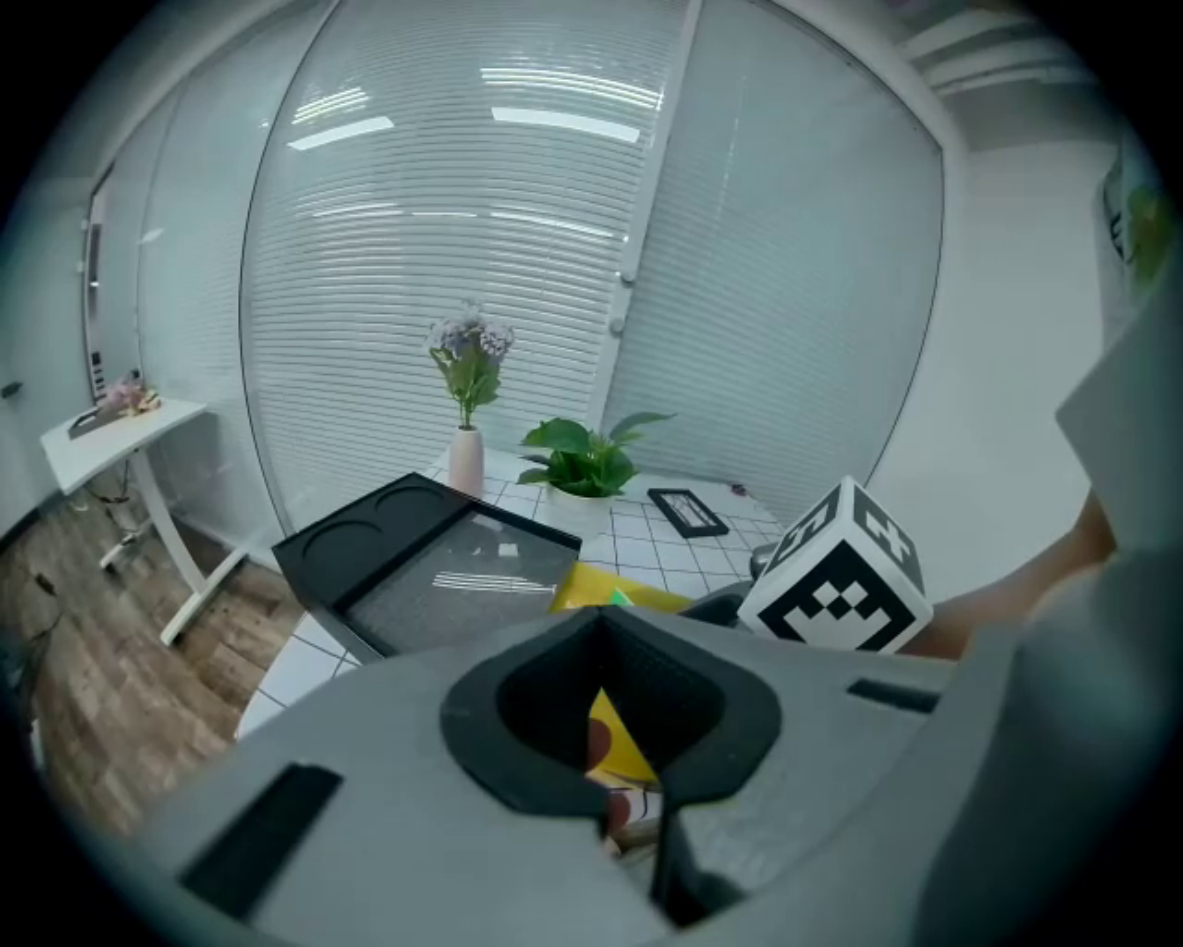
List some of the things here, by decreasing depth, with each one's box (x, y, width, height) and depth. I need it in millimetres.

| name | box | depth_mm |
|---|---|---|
| black picture frame | [649, 488, 81, 50] | 519 |
| pink flower vase | [449, 427, 35, 72] | 413 |
| green potted plant | [518, 412, 155, 126] | 361 |
| purple flower bouquet | [427, 300, 87, 131] | 357 |

